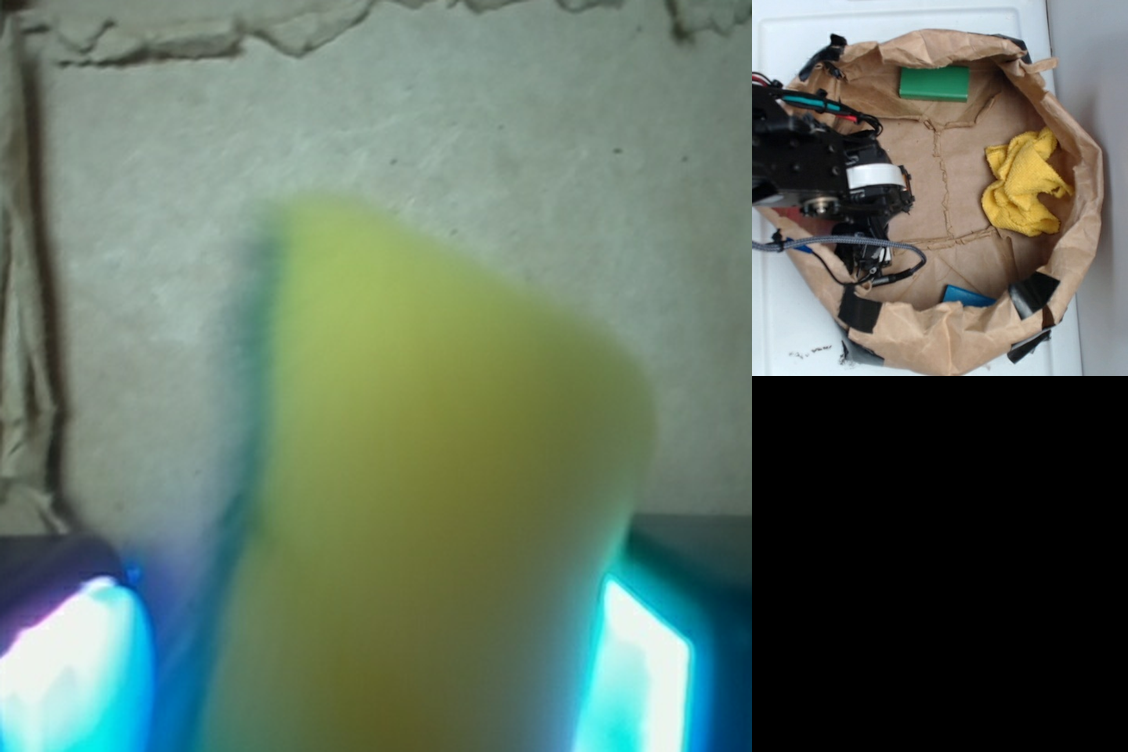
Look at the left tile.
- measured depth of the blurred yellow foam block near (425,553): 2.4 inches
- Euclidean the blurred yellow foam block near (425,553)–the spot at pixel (654,100): 2.2 inches
- the spot at pixel (94,462) to the spot at pixel (185,117) straight line: 1.6 inches
- sensor-to-spot at pixel (463,441) distance: 2.5 inches
- estimated depth of the spot at pixel (166,747): 2.4 inches
